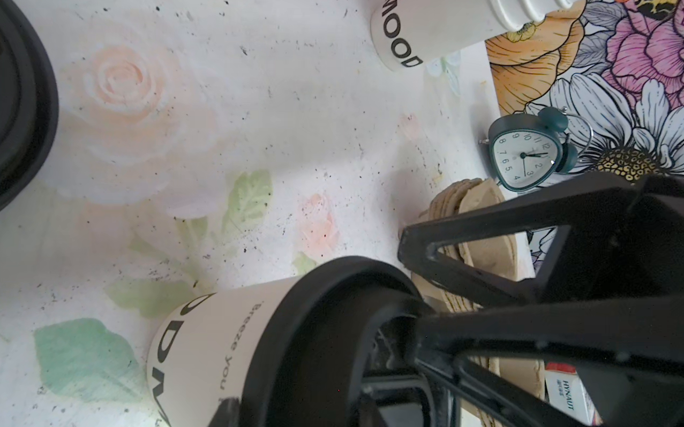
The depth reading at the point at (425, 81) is 406 millimeters.
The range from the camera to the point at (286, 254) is 234 millimeters.
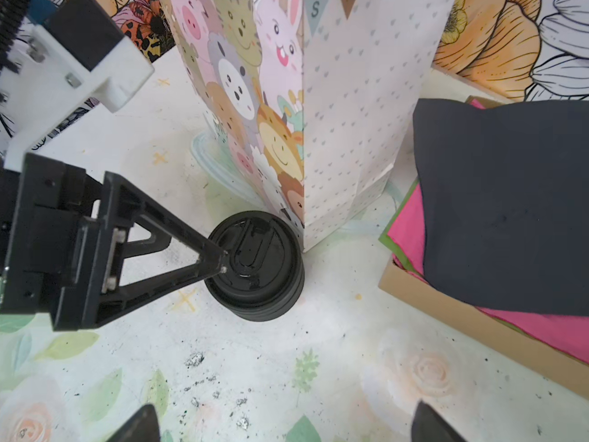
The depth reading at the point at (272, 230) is 272 millimeters.
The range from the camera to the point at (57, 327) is 123 millimeters.
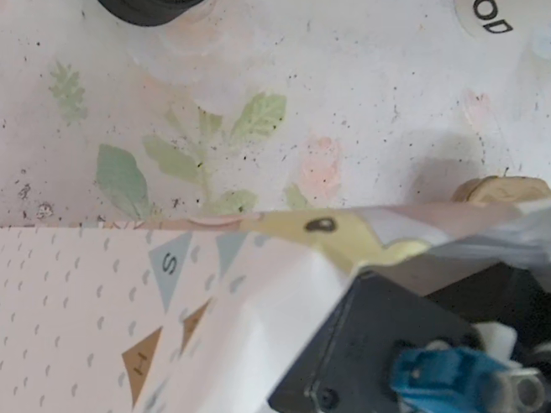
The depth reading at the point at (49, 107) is 322 millimeters.
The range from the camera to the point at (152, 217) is 362 millimeters.
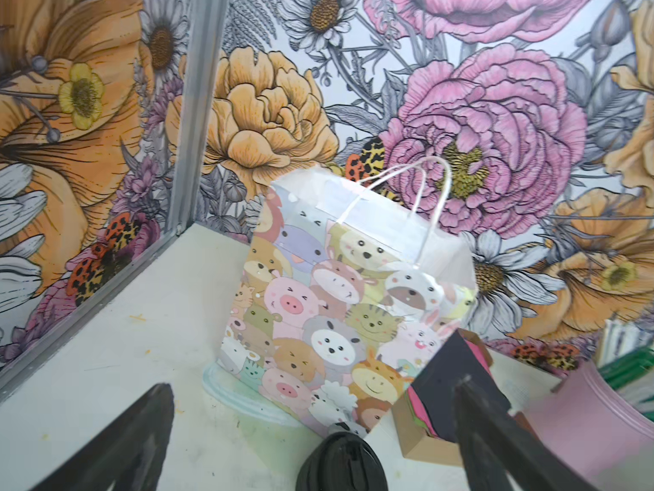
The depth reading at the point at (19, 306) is 294 millimeters.
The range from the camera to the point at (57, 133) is 269 millimeters.
